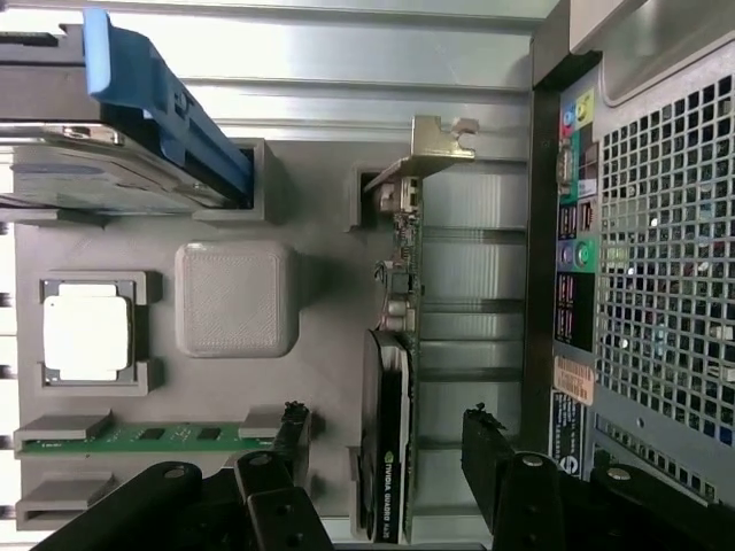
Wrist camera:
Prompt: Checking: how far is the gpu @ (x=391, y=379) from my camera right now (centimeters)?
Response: 17.5 cm

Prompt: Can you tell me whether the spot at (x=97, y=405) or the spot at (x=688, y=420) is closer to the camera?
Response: the spot at (x=688, y=420)

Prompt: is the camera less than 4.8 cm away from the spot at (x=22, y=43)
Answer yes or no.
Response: no

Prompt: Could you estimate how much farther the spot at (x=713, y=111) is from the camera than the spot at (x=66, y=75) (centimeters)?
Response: 4.4 cm

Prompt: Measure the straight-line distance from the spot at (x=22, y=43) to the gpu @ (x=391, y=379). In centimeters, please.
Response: 14.5 cm

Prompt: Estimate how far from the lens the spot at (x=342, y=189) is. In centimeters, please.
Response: 24.8 cm

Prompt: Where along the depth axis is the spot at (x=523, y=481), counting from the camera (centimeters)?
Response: 9.1 cm

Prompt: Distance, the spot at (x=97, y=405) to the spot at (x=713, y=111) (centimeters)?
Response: 30.0 cm

